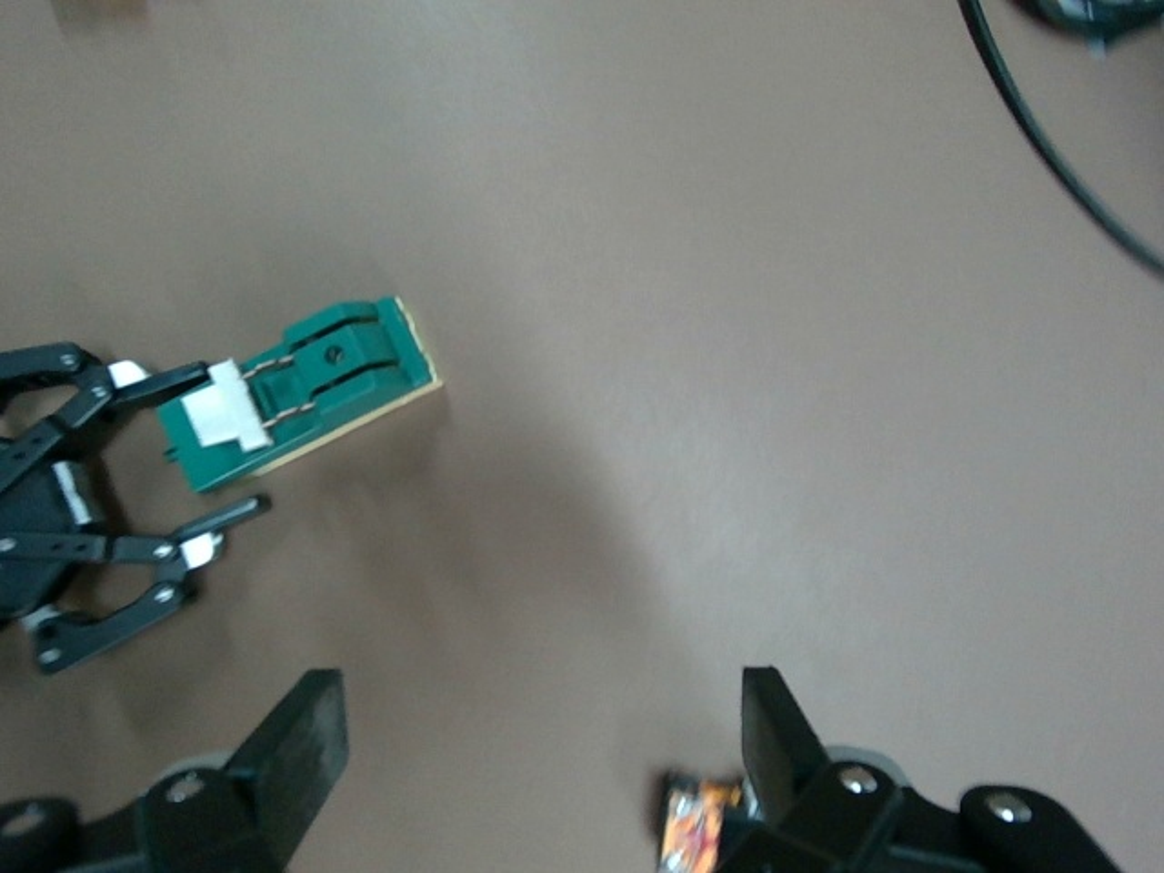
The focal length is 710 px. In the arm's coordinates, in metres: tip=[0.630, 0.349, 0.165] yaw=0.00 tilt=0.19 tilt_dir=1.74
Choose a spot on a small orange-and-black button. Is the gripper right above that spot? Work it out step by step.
Small orange-and-black button: at (699, 819)
Where the gripper would land: (573, 589)
Error right in the image ≈ 0.054 m
Error up in the image ≈ -0.096 m
Image right, in the arm's axes = (cos(yaw), sin(yaw)) = (cos(0.00), sin(0.00)) = (1.000, 0.000)
Image up, in the arm's axes = (-sin(yaw), cos(yaw)) = (0.000, 1.000)
Move = error right × image right + error up × image up = 0.054 × (1.000, 0.000) + (-0.096) × (0.000, 1.000) = (0.054, -0.096) m
Goal = tip + move = (0.630, 0.349) + (0.054, -0.096) = (0.684, 0.253) m
Distance to move = √(0.054² + (-0.096)²) = 0.110 m
Lined up (within 0.02 m)? 0.110 ≥ 0.02, so no
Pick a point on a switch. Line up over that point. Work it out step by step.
Switch: at (301, 395)
Where the gripper would land: (573, 589)
Error right in the image ≈ -0.117 m
Error up in the image ≈ 0.091 m
Image right, in the arm's axes = (cos(yaw), sin(yaw)) = (cos(0.00), sin(0.00)) = (1.000, 0.000)
Image up, in the arm's axes = (-sin(yaw), cos(yaw)) = (0.000, 1.000)
Move = error right × image right + error up × image up = -0.117 × (1.000, 0.000) + 0.091 × (0.000, 1.000) = (-0.117, 0.091) m
Goal = tip + move = (0.630, 0.349) + (-0.117, 0.091) = (0.513, 0.440) m
Distance to move = √((-0.117)² + 0.091²) = 0.148 m
Lined up before moving (within 0.02 m)? 0.148 ≥ 0.02, so no
